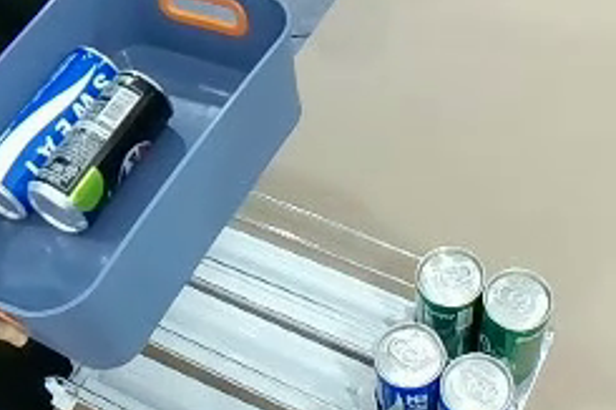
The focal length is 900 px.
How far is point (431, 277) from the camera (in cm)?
67.0
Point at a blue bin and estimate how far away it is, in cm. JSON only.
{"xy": [94, 295], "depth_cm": 52.0}
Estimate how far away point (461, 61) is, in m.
0.954
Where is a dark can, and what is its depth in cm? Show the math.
Position in the image: (114, 134)
Edges: (46, 220), (156, 83)
Size in the image = √((156 - 46)² + (220 - 83)²) = 176 px
Real size ≈ 12.4 cm
Depth = focal length × real size / size in the image = 900 × 12.4 / 176 = 63.4 cm
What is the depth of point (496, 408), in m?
0.617
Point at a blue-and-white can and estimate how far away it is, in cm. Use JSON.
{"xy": [71, 94], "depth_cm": 62.2}
